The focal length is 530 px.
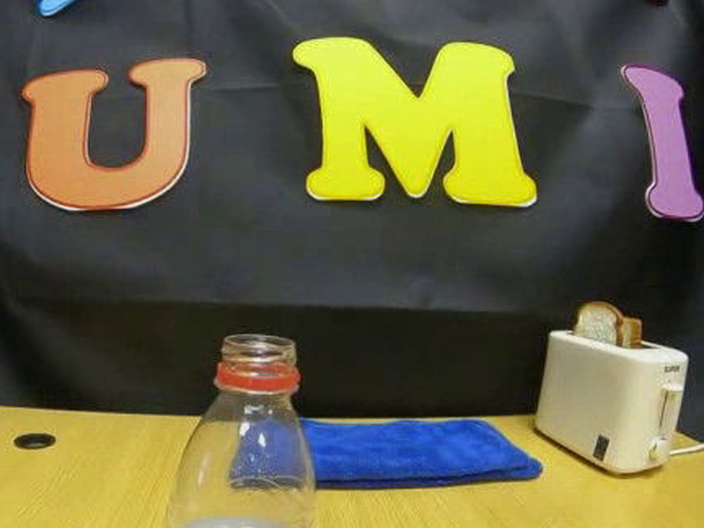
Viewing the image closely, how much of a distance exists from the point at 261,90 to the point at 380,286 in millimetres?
347

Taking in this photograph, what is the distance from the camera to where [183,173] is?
68.2 cm

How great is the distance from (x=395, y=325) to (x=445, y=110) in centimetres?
35.3

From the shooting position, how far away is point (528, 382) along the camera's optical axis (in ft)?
2.402

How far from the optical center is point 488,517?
15.93 inches

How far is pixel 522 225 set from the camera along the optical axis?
2.379 feet

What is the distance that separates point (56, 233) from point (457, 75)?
64.6cm

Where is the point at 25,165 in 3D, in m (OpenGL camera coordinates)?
(-0.464, 0.190, -0.658)

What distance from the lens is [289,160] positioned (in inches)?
27.44

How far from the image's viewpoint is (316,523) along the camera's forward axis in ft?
1.212

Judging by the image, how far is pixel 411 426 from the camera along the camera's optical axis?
0.600 m

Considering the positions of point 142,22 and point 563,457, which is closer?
point 563,457

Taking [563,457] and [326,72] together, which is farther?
[326,72]

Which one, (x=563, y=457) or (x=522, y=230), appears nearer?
(x=563, y=457)

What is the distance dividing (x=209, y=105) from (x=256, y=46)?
0.135 metres

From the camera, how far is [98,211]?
661mm

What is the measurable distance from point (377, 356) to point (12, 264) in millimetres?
533

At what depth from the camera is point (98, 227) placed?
0.657 m

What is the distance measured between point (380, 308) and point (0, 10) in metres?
0.864

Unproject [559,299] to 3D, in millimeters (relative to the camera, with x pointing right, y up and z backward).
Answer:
(310, -40, -726)

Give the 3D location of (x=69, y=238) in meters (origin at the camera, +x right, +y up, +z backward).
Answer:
(-0.384, 0.051, -0.647)
